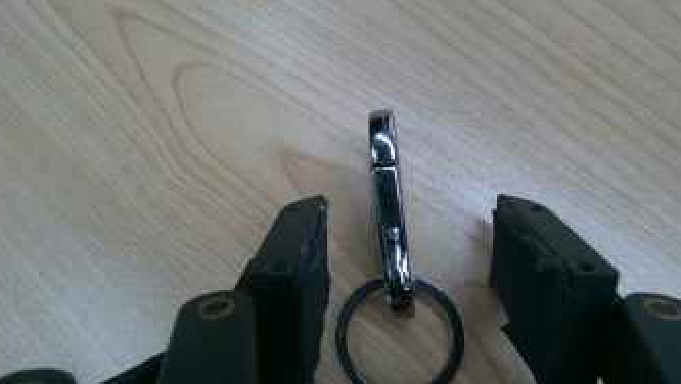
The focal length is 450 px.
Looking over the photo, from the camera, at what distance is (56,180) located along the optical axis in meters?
0.128

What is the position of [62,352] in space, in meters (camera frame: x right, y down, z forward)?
(-0.069, 0.040, 0.114)

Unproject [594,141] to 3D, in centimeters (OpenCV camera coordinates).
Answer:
(6.7, -1.3, 11.2)

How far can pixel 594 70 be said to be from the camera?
0.387ft

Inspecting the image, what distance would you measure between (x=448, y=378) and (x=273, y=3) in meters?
0.115

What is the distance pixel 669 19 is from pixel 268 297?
0.132m

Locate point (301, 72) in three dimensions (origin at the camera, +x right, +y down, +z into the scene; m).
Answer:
(-0.011, -0.034, 0.128)

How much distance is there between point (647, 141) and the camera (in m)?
0.111

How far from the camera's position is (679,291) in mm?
100

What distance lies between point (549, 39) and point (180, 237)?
11.4 cm

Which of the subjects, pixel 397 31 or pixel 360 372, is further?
pixel 397 31

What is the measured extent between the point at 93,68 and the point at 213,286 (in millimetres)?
76

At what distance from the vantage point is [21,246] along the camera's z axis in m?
0.124

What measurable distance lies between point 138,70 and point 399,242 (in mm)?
94

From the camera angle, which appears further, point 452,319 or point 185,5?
point 185,5

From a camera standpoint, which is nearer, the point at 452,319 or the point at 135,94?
the point at 452,319

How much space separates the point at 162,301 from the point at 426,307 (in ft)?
0.217

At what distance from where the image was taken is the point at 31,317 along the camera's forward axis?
0.386 ft

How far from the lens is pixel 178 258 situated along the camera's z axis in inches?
4.61

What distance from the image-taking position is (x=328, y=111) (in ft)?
0.405

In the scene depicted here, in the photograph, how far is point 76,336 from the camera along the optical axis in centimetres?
11.5
